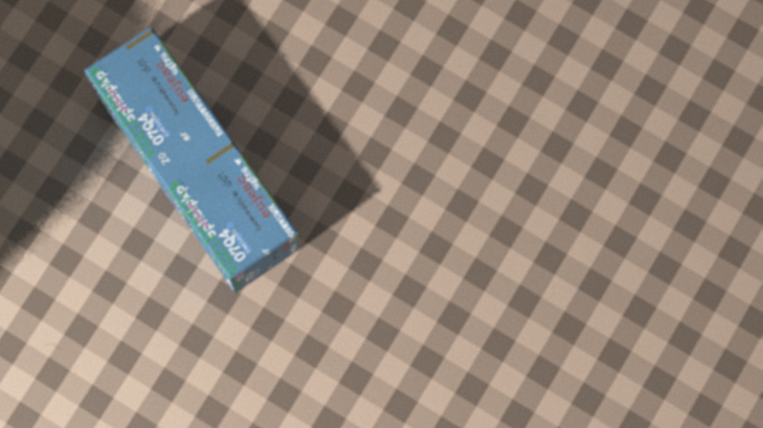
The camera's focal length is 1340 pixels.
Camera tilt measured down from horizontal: 78 deg
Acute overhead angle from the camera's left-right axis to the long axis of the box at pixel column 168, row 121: 55 deg
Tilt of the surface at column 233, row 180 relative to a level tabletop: 0 deg
